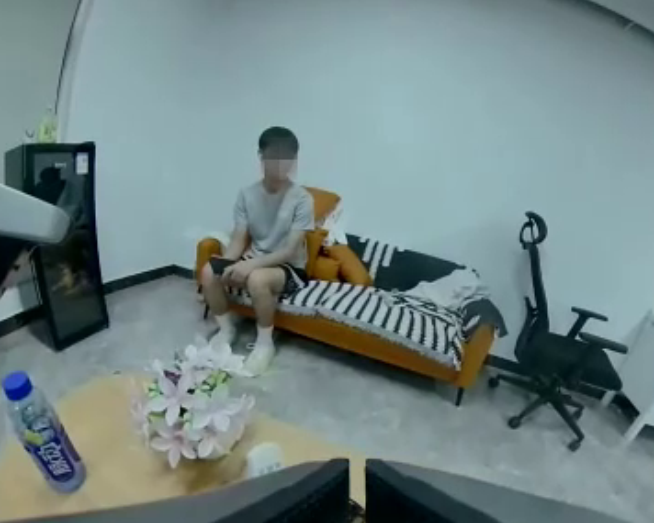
1. depth from camera for point [349, 166]
(in m)
~1.89 m.
2. Depth order question: does point [517, 147] come after point [184, 474] going away from the camera? True or false?
True.
3. What's the camera depth reading for point [180, 188] in m?
~2.36 m.
4. How much distance lies between point [184, 474] and point [454, 470], point to point in m?
~1.03 m.
